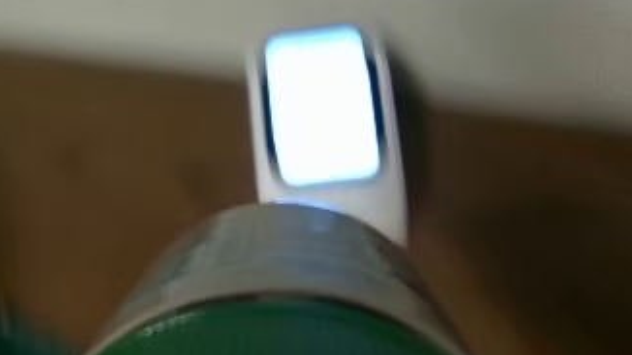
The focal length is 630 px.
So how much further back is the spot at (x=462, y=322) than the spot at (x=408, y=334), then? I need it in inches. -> 12.2
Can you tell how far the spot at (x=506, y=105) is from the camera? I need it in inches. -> 18.2
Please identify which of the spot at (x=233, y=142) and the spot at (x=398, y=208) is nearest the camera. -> spot at (x=398, y=208)
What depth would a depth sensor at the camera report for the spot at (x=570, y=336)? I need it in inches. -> 14.9
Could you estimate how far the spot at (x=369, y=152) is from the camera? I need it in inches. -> 14.9
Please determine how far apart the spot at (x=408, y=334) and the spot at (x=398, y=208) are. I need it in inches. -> 12.6
